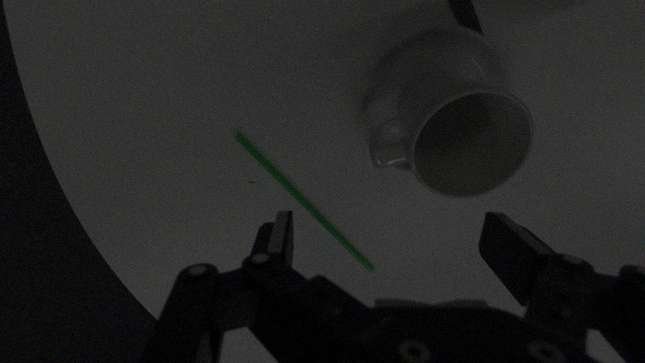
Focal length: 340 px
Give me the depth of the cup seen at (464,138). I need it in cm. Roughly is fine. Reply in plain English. Along the camera's viewing axis, the cup seen at (464,138) is 32 centimetres out.
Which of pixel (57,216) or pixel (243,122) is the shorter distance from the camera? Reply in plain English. Checking pixel (57,216) against pixel (243,122), the one with less depth is pixel (243,122).
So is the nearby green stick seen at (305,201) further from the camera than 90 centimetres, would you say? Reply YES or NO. NO.
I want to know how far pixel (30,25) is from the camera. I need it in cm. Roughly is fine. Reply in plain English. Looking through the camera, pixel (30,25) is about 32 centimetres away.
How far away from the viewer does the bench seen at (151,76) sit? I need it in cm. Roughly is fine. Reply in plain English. The bench seen at (151,76) has a depth from the camera of 34 centimetres.
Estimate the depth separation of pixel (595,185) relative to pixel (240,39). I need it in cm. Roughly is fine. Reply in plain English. The camera's distance to pixel (595,185) is greater than its distance to pixel (240,39) by 8 centimetres.
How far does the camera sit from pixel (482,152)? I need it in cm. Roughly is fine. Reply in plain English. Looking through the camera, pixel (482,152) is about 29 centimetres away.
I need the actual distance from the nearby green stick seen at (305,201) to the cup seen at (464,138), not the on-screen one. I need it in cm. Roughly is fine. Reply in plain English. The estimated distance from the cup seen at (464,138) to the nearby green stick seen at (305,201) is 18 centimetres.
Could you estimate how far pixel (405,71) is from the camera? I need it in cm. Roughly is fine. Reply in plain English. From the lens, pixel (405,71) is about 33 centimetres away.
